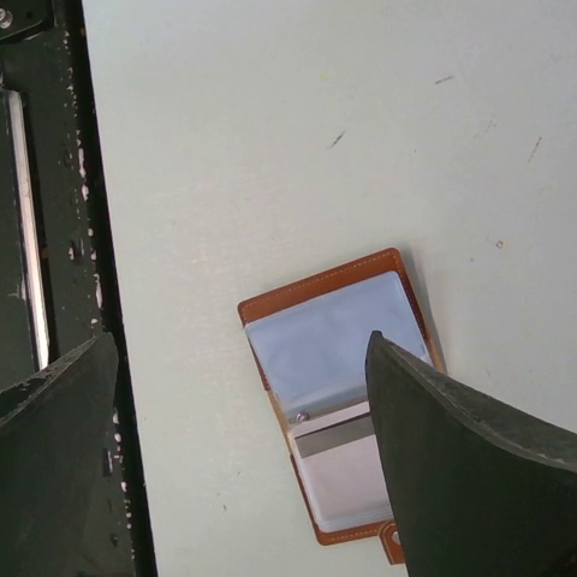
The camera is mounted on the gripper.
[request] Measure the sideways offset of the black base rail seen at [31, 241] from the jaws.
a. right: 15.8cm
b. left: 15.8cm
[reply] b
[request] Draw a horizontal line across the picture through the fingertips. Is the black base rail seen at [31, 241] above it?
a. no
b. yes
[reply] b
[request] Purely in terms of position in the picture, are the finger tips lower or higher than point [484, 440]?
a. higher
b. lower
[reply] a
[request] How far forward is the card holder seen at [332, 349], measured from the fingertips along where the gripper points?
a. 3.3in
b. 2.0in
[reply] a
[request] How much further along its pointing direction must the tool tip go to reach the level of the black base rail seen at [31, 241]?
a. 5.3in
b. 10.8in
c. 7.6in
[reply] c
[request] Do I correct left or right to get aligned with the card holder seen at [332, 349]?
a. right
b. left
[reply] a
